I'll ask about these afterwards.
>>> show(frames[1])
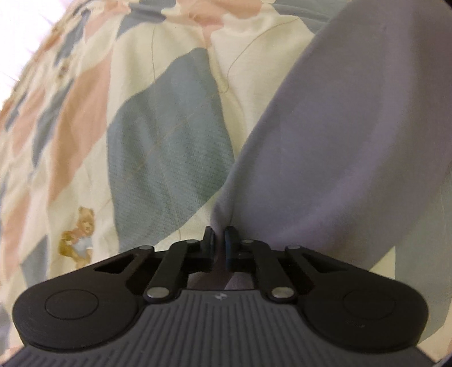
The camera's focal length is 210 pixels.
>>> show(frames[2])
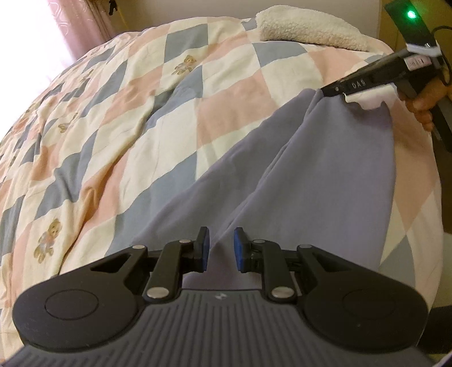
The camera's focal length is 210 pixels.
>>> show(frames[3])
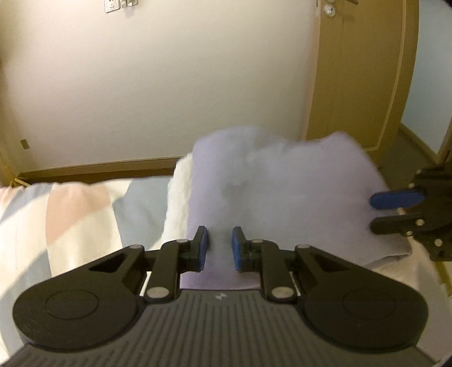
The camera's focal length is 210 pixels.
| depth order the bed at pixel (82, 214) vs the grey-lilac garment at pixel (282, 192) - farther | the bed |
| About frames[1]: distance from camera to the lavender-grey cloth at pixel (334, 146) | 4 inches |
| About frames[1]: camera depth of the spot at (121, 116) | 6 inches |
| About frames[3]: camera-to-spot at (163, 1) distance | 28 inches |
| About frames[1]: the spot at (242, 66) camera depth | 6 inches |
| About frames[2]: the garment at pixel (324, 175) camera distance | 8 inches |
